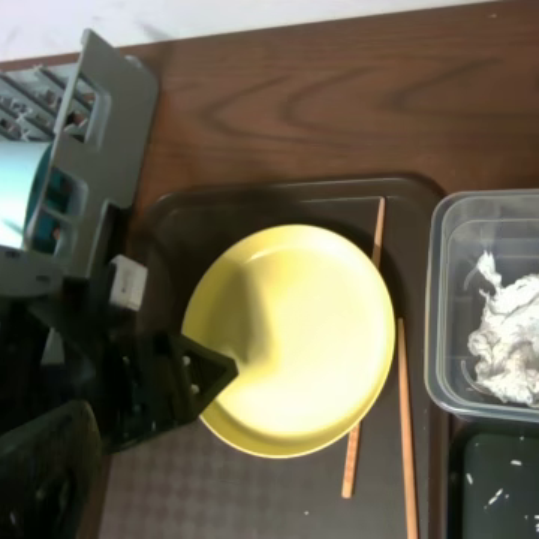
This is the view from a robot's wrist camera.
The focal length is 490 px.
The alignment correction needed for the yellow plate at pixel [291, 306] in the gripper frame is 3.6 centimetres left and 13.1 centimetres down.
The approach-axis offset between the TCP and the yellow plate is 29.1 centimetres.
